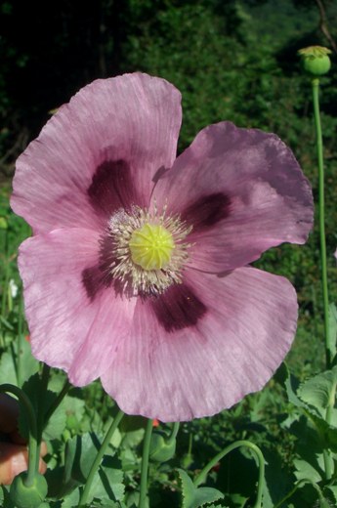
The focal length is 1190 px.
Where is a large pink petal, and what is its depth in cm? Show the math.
Position in the image: (203, 345)
Edge pixels: (111, 396), (293, 292)
Span in the image = sqrt((293 - 111)**2 + (396 - 292)**2) = 210 px
Actual span ~ 6.9 cm
Depth = focal length * actual span / span in the image = 1190 * 6.9 / 210 = 39.1 cm
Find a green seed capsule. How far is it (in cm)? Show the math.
Position in the image: (161, 447)
Edge pixels: (158, 431), (163, 461)
Span in the image = sqrt((163 - 158)**2 + (461 - 431)**2) = 30 px
Actual span ~ 1.2 cm
Depth = focal length * actual span / span in the image = 1190 * 1.2 / 30 = 47.6 cm
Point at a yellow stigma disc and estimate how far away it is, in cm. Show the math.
Position in the image: (151, 246)
Edge pixels: (149, 224), (152, 269)
Span in the image = sqrt((152 - 149)**2 + (269 - 224)**2) = 45 px
Actual span ~ 1.6 cm
Depth = focal length * actual span / span in the image = 1190 * 1.6 / 45 = 42.3 cm
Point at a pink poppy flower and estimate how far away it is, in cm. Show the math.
Position in the image: (158, 249)
Edge pixels: (103, 82), (211, 413)
Span in the image = sqrt((211 - 103)**2 + (413 - 82)**2) = 348 px
Actual span ~ 11.6 cm
Depth = focal length * actual span / span in the image = 1190 * 11.6 / 348 = 39.7 cm
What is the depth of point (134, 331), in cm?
40.3
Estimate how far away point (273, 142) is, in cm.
38.5
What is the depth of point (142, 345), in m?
0.40
